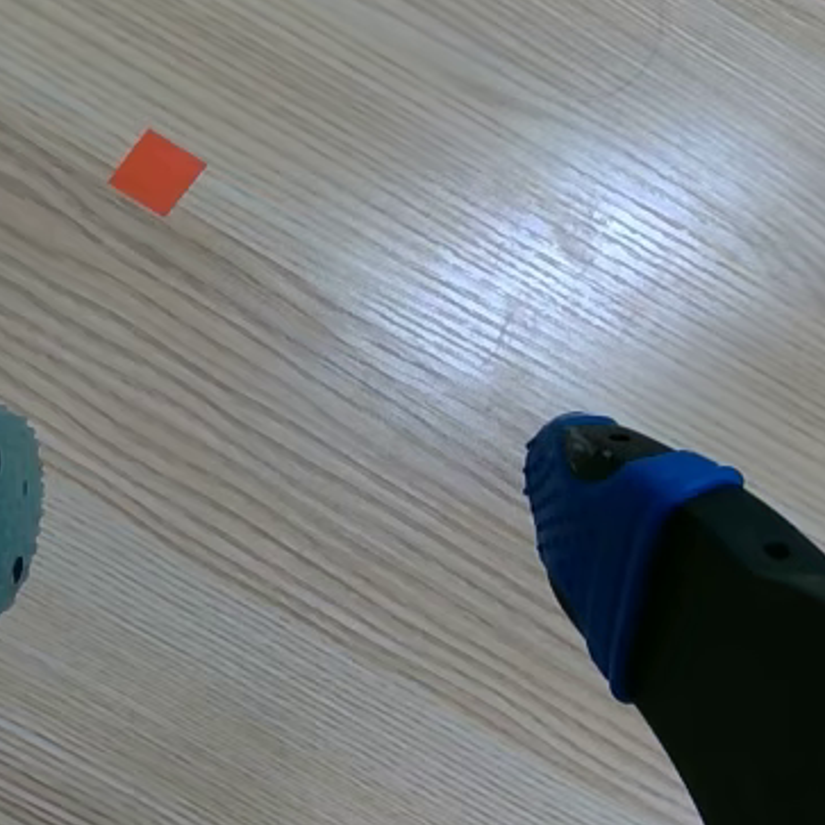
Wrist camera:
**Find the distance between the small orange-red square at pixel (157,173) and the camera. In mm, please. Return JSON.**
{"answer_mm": 254}

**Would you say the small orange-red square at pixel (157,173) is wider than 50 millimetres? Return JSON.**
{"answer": false}

